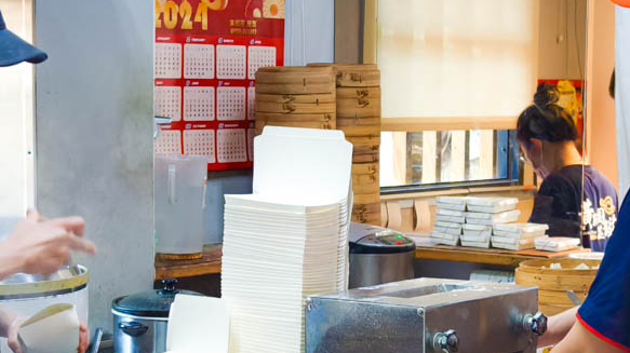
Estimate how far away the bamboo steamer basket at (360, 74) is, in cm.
587.5
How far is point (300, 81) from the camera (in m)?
5.758
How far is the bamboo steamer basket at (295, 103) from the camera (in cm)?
572.3
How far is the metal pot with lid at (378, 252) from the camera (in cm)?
541.4
